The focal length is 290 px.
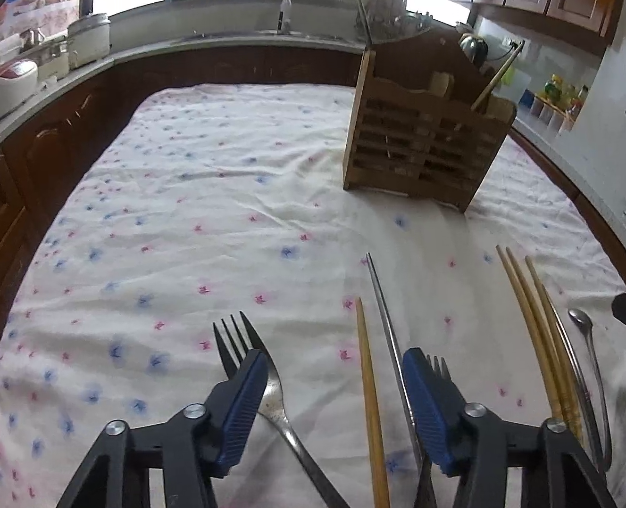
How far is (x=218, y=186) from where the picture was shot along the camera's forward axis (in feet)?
0.85

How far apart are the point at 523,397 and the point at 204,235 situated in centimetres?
26.8

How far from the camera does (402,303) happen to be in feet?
0.63

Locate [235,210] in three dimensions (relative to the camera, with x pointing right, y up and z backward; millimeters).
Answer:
(-66, 37, -238)

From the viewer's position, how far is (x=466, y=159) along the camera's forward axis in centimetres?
24.3

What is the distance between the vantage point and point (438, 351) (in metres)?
0.17

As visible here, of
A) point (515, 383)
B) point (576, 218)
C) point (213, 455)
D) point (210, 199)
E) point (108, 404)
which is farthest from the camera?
point (576, 218)

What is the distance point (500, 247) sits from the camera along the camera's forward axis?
25.5 cm

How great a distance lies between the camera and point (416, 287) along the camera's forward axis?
0.20 meters

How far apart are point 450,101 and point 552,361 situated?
0.24 m

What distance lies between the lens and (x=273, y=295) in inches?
7.31

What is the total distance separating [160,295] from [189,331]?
0.04 meters

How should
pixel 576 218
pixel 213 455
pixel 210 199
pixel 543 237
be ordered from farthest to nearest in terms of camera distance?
pixel 576 218
pixel 543 237
pixel 210 199
pixel 213 455

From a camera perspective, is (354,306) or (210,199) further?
(210,199)

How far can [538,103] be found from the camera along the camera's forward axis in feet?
2.52

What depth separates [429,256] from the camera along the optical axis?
229 millimetres

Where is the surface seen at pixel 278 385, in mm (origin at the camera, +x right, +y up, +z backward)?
(-20, -71, -146)

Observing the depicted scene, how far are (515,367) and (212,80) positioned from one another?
1320 mm

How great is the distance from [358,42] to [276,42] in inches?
19.81

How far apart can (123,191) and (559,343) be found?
43.9 cm

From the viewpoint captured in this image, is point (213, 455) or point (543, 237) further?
point (543, 237)

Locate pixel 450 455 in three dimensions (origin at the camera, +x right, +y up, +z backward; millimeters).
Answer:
(36, -53, -57)

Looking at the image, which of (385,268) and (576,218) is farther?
(576,218)
